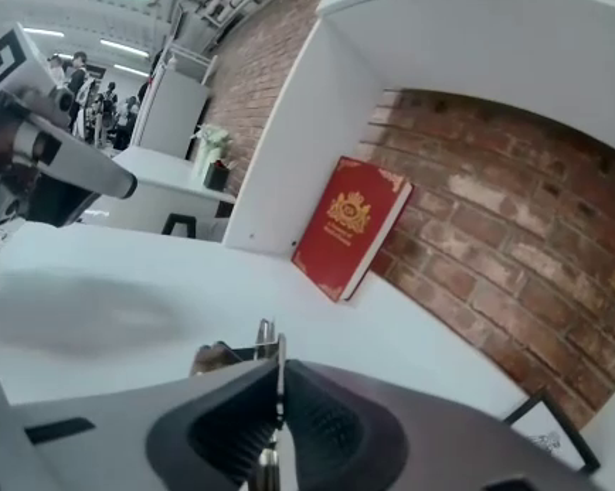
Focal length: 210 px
* **depth at the point at x=166, y=365:** 6.0 inches.
* **sensor-to-point at x=296, y=418 distance:** 3.5 inches.
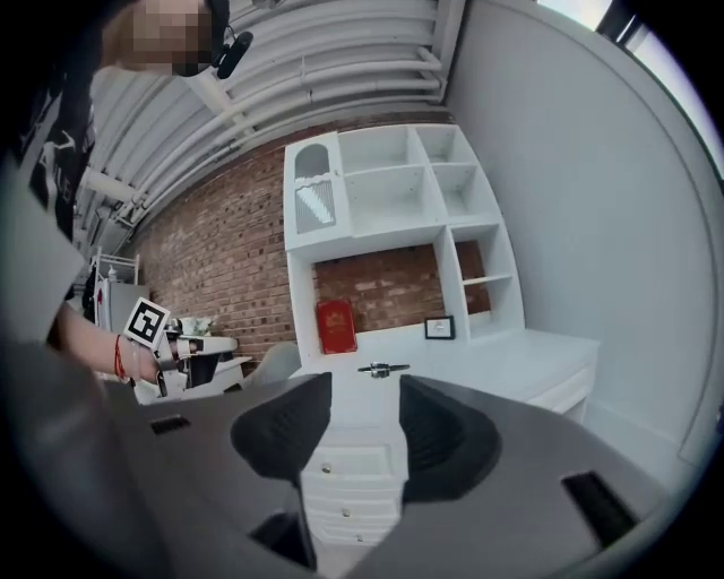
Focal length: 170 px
* **depth at the clip at pixel x=382, y=368:** 19.6 inches.
* **sensor-to-point at x=251, y=333 distance:** 40.0 inches.
